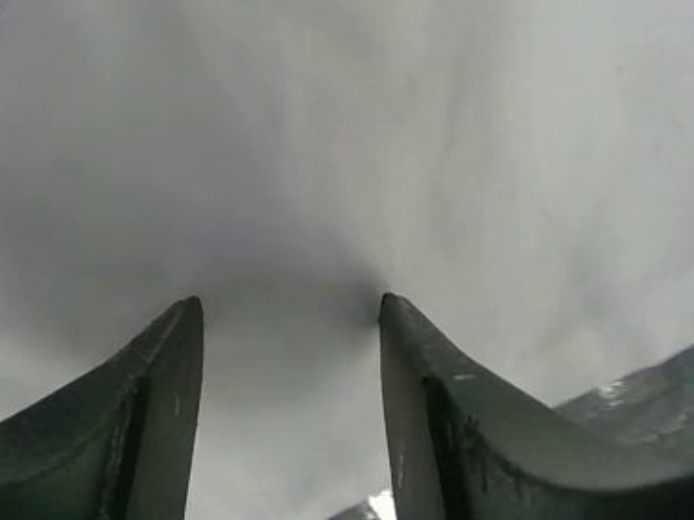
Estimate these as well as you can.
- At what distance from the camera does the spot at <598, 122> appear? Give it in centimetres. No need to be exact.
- About 15cm.
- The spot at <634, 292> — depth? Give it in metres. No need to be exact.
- About 0.17m.
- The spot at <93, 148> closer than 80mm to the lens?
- No.
